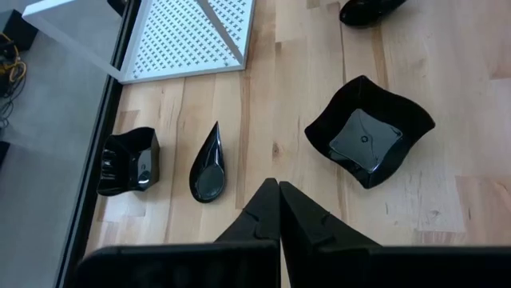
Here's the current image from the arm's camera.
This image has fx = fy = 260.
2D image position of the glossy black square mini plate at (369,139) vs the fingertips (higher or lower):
higher
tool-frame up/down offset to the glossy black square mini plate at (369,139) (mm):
down: 29
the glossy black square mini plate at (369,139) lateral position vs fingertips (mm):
right: 104
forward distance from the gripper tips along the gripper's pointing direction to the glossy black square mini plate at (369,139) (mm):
156
